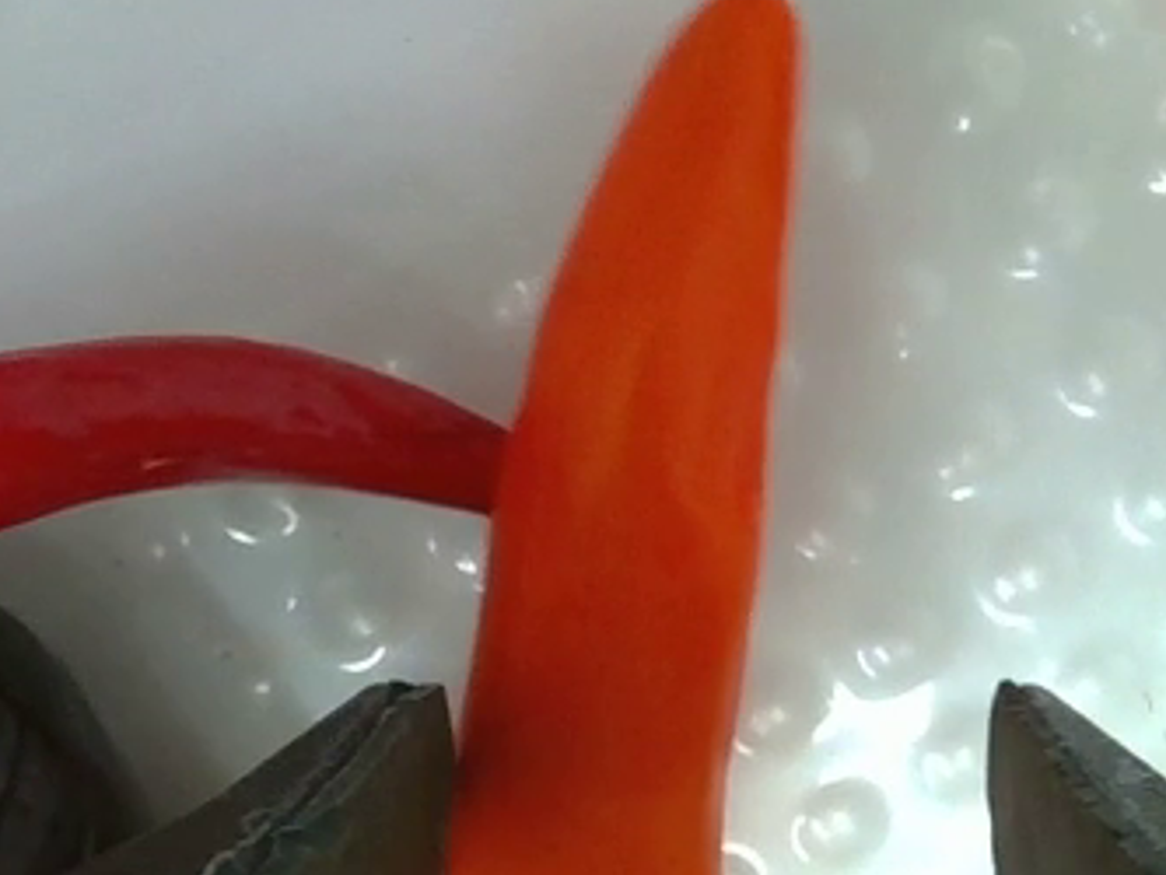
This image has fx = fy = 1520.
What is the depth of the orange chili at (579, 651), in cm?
14.2
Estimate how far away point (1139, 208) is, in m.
0.173
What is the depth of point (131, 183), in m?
0.160
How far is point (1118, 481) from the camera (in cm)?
18.1
